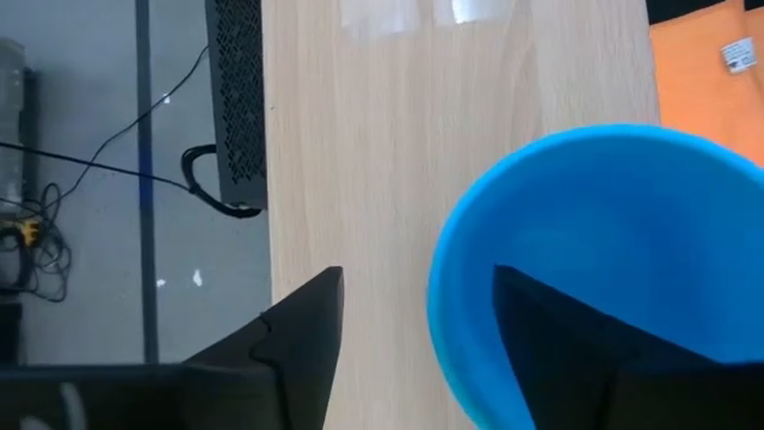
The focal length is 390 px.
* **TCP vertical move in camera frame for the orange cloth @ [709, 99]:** up
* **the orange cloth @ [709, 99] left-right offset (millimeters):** right 230
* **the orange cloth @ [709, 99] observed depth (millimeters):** 283
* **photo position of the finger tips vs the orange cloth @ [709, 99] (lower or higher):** lower
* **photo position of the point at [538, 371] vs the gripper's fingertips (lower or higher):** lower
